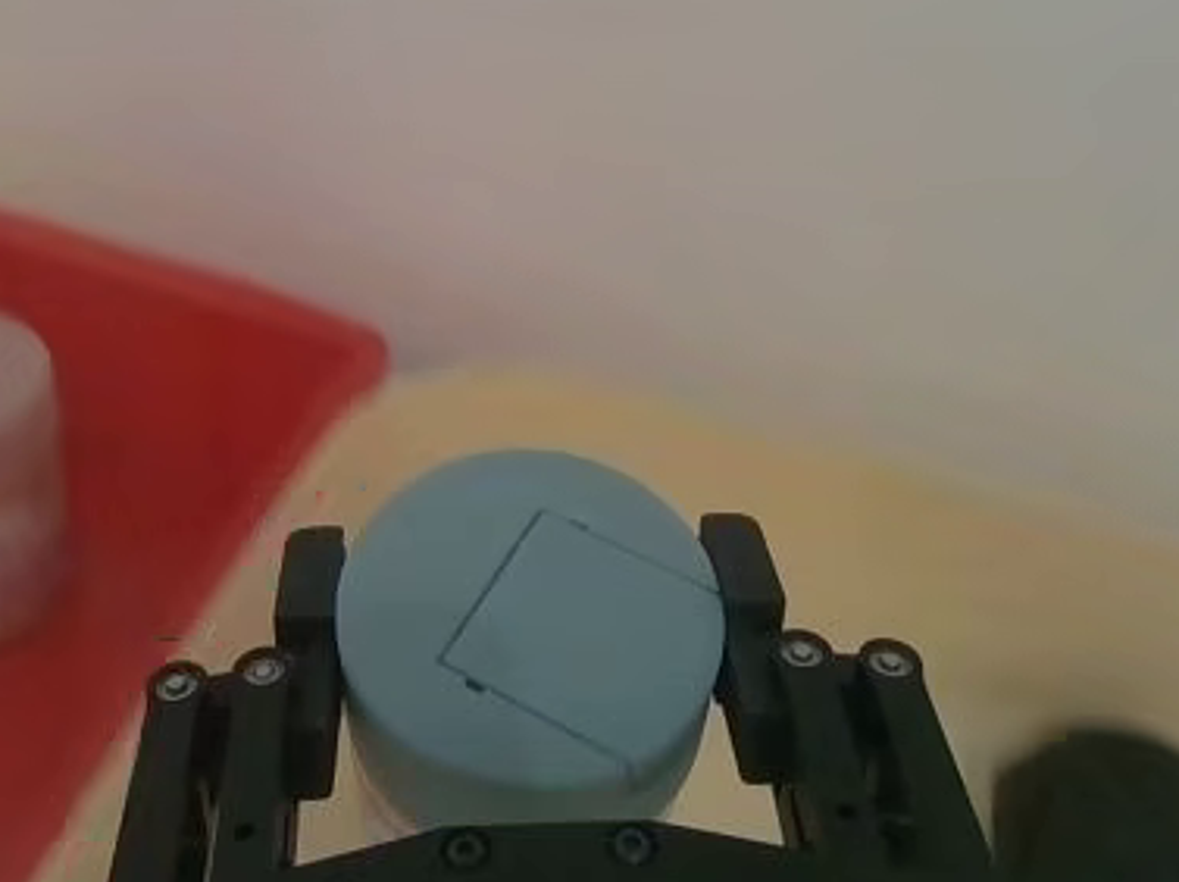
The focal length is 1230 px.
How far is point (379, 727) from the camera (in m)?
0.144
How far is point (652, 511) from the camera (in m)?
0.162
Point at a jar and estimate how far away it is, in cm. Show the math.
Pixel: (533, 633)
Edge pixels: (339, 645), (724, 627)
Apparent size = √((724 − 339)² + (645 − 627)²) = 385 px
True size ≈ 4.7 cm
Distance from the camera = focal length × true size / apparent size = 1230 × 4.7 / 385 = 15.0 cm
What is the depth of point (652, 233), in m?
0.427
